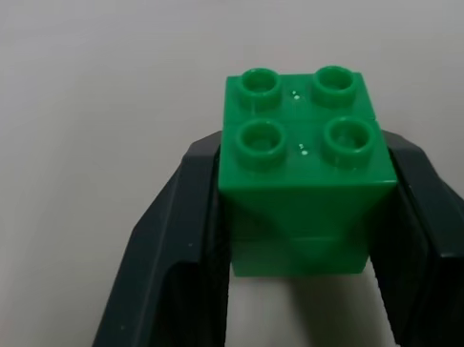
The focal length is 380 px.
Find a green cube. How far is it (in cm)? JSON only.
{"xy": [306, 169], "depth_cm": 6.8}
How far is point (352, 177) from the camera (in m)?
0.066
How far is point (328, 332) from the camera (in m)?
0.086
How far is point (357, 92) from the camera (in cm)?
8.0
